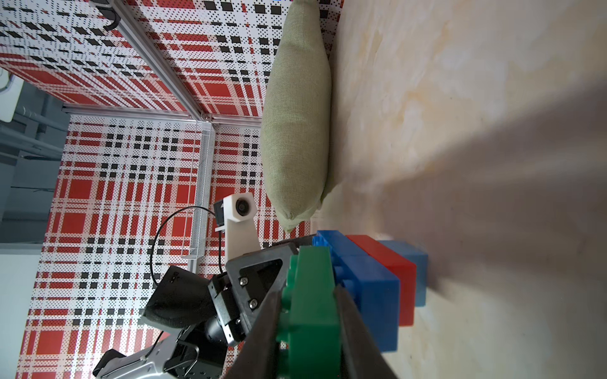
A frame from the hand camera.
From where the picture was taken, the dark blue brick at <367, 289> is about 0.094 m away.
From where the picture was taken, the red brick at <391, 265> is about 0.114 m away.
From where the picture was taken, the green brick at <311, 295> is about 0.083 m away.
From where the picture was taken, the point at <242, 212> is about 0.260 m away.
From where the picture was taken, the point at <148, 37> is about 0.503 m away.
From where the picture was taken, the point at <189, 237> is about 0.787 m away.
